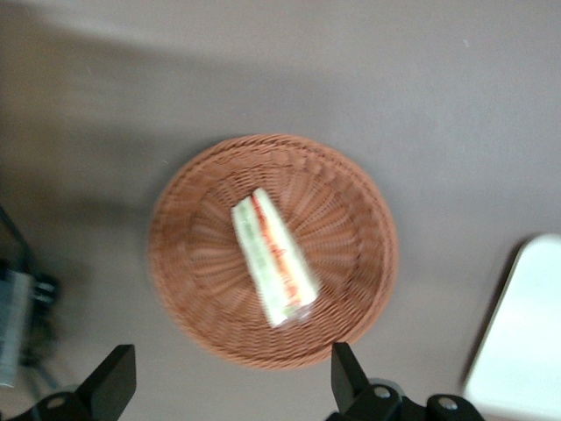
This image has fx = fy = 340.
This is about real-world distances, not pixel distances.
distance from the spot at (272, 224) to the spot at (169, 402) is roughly 350mm
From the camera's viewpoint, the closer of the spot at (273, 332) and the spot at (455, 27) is the spot at (455, 27).
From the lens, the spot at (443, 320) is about 475mm away.
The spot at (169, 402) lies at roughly 517mm from the camera.
